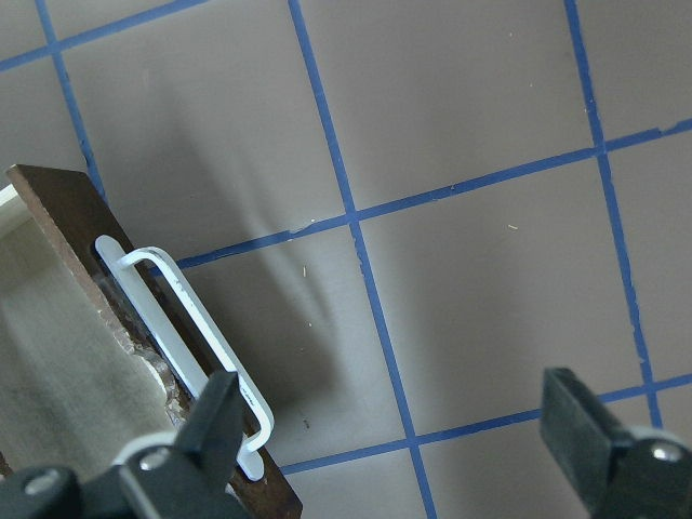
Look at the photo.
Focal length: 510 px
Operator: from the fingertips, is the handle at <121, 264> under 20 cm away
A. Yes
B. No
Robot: B
